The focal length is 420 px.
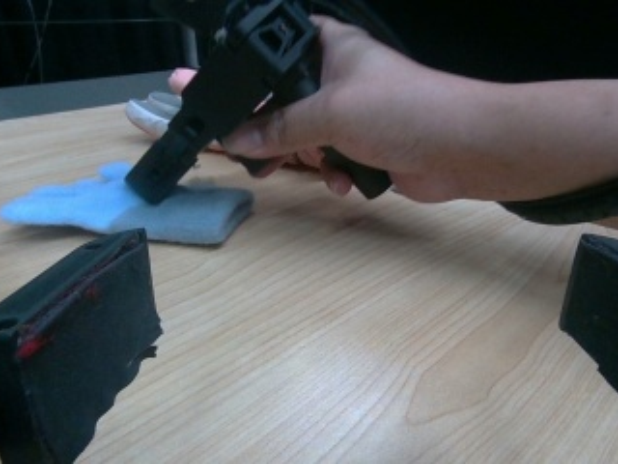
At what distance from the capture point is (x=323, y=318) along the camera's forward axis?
190 mm

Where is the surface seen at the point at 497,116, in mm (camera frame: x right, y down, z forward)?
(79, -48, 174)

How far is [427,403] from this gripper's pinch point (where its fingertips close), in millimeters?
75

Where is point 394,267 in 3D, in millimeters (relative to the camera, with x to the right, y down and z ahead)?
(46, 19, 225)

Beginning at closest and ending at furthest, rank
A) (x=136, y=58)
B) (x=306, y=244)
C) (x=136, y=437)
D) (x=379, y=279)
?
(x=136, y=437) < (x=379, y=279) < (x=306, y=244) < (x=136, y=58)

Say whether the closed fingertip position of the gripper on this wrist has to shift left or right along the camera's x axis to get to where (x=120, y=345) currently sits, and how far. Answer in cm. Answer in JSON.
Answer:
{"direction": "left", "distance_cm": 4.7}

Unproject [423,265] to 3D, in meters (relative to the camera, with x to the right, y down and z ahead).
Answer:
(0.063, 0.018, 0.227)

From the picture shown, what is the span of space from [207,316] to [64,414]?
12.7 cm

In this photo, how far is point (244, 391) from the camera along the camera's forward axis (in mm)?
155

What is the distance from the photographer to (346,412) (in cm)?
14.9

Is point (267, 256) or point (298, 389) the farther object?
point (267, 256)

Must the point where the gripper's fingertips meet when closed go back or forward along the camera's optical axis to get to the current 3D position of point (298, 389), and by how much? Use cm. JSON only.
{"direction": "forward", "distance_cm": 4.4}

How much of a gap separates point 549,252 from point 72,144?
383 millimetres

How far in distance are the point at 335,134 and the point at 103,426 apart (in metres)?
0.149

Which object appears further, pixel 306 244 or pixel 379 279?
pixel 306 244

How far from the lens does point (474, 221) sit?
27.0 centimetres

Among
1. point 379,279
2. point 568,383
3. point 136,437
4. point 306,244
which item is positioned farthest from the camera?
point 306,244

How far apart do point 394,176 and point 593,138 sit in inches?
3.53

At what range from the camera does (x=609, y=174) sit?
165mm

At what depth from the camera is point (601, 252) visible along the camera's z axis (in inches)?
3.14

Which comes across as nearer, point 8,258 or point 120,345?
point 120,345

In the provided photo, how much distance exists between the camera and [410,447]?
138 millimetres

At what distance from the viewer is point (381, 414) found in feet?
0.486

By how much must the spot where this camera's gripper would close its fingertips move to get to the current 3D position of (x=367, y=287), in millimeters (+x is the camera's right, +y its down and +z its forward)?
(17, 20, 97)

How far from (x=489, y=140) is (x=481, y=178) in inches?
0.80

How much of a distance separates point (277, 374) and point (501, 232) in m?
0.172

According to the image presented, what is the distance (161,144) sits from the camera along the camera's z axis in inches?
8.82
